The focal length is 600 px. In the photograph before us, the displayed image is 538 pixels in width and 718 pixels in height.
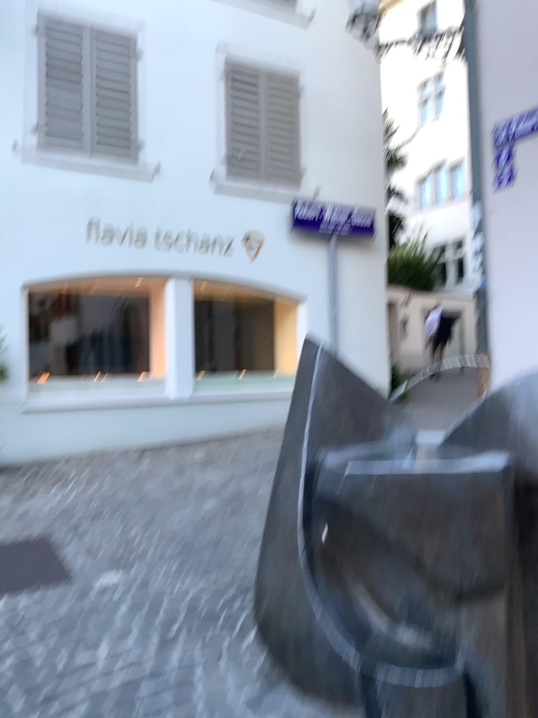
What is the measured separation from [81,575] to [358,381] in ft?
6.42

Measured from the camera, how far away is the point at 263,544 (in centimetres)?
203

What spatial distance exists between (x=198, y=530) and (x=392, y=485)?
209cm

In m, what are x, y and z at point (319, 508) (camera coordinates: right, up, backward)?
(0.17, -0.51, -1.97)

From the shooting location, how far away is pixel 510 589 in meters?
1.68

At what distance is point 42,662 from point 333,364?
1629 mm

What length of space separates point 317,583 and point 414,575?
0.37m

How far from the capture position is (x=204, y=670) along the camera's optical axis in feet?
7.29

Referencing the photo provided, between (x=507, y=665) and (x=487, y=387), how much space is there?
30.7 inches

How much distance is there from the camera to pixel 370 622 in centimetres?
171

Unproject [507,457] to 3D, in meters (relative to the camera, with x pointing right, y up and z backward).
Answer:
(0.68, -0.30, -1.71)

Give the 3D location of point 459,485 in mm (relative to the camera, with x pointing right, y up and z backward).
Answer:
(525, -367, -1642)

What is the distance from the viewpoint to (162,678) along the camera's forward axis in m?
2.21

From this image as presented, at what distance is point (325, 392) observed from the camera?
2.12 m

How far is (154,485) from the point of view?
4.36 meters

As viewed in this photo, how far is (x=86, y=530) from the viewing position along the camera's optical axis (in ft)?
12.2

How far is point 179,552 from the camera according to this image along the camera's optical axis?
3.37m

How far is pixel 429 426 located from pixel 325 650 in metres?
0.82
